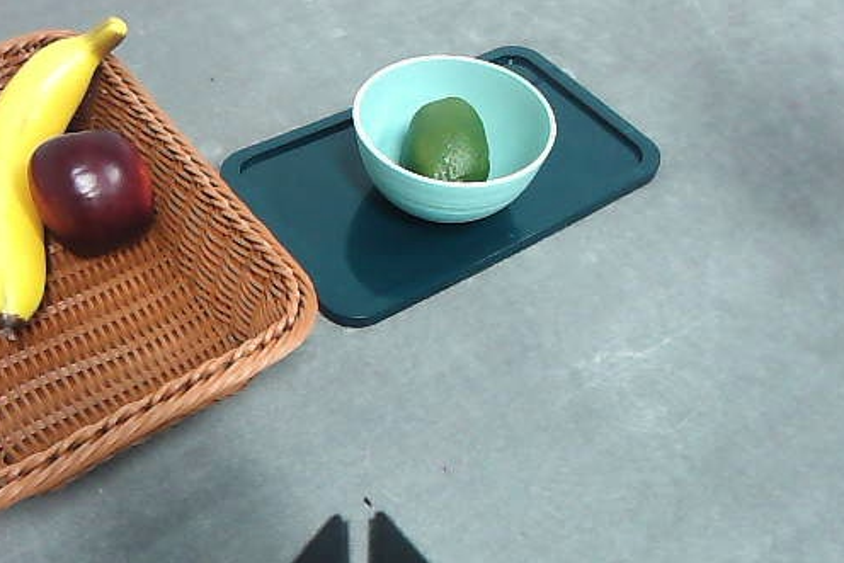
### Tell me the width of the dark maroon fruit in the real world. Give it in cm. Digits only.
6.3

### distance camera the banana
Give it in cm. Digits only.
42.5

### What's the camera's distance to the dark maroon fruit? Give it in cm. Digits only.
40.5

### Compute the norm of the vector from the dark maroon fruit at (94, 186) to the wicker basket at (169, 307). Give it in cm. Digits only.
7.4

